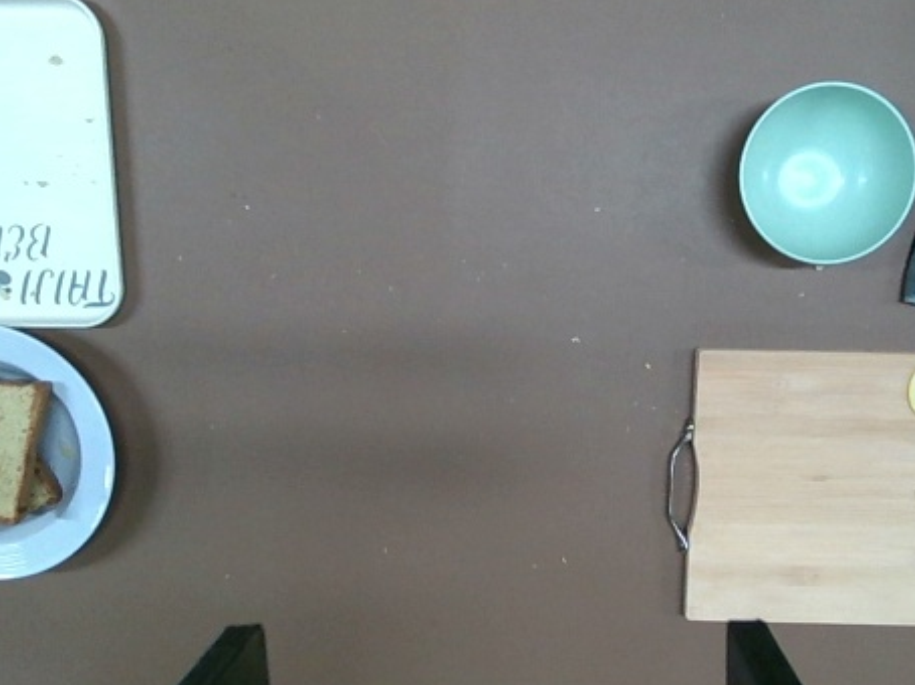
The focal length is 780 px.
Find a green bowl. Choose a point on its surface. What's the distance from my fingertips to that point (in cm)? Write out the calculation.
Where the fingertips would meet: pixel (499, 635), depth: about 16.4 cm
Green bowl: pixel (831, 156), depth: about 61.3 cm
Ahead = object depth - fingertip depth = 61.3 - 16.4 = 44.9 cm
Right of the fingertips: about 23.2 cm
Down from the fingertips: about -21.4 cm
Total distance = sqrt(ahead^2 + right^2 + down^2) = sqrt(44.9^2 + 23.2^2 + (-21.4)^2) = 54.9 cm
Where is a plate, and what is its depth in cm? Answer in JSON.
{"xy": [77, 448], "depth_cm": 65.2}
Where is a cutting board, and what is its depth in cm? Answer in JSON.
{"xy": [835, 500], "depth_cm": 65.3}
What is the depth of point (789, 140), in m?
0.608
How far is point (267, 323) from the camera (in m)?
0.654
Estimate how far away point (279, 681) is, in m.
0.701
